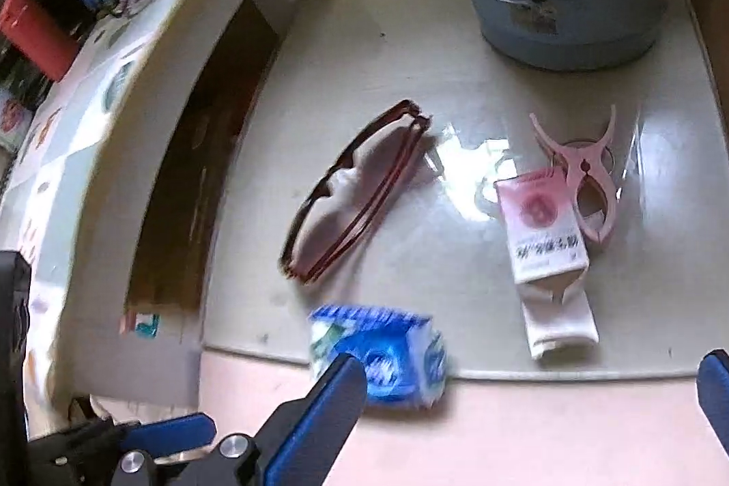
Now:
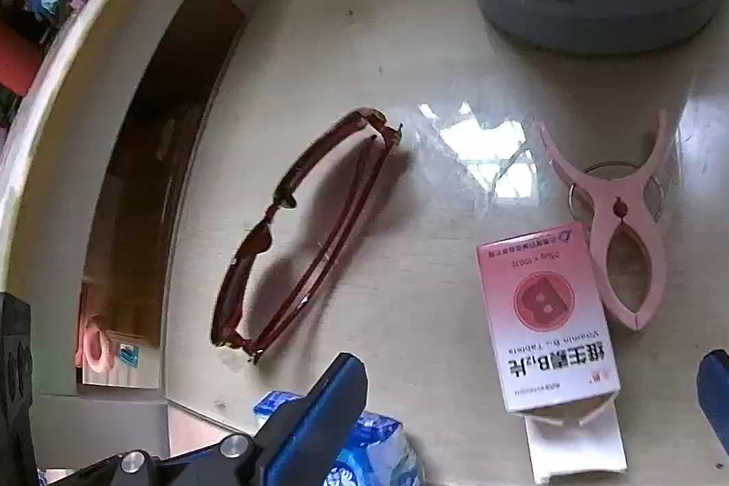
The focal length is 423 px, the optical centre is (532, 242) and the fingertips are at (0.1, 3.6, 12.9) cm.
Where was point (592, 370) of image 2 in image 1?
[570, 253]
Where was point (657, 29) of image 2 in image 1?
[612, 52]
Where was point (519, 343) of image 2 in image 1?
[523, 237]
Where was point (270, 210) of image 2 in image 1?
[331, 170]
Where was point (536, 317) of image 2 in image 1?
[534, 220]
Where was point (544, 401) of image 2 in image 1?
[539, 274]
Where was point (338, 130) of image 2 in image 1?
[387, 115]
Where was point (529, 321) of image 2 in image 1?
[529, 223]
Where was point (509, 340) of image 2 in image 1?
[517, 236]
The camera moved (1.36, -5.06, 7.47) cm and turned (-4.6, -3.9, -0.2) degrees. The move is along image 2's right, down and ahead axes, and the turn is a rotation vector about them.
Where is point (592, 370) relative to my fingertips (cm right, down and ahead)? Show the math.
Match in image 1: (570, 253)
Lens distortion: small
Corrected for the turn = (570, 253) rotated by (4.6, 3.9, 0.2) degrees = (599, 219)
Disparity in y = 219 - 370 = -151 px
Pixels from centre = 219 - 242 = -23 px
Depth = (focal length × move down - pixels from centre × move ahead) / disparity = (423 × (-5.06) - (-23) × 7.47) / (-151) = (-2140.38 - (-171.81)) / (-151) = -1968.57 / (-151) = 13.0 cm
Right of the camera ≈ 1.9 cm
Down from the camera ≈ 4.1 cm
From the fingertips = (right, down, depth) - fingertips = (1.9, 4.1, 13.0) - (0.1, 3.6, 12.9) = (1.8, 0.5, 0.1) cm
Between the fingers? yes
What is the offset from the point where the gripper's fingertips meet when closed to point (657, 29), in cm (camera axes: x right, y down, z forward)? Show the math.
Match in image 1: (612, 52)
Lens distortion: too large to triangulate
Depth ≈ 17.4 cm
Right of the camera ≈ 5.9 cm
Down from the camera ≈ -10.0 cm
From the fingertips = (right, down, depth) - fingertips = (5.9, -10.0, 17.4) - (0.1, 3.6, 12.9) = (5.8, -13.6, 4.5) cm
Between the fingers? no
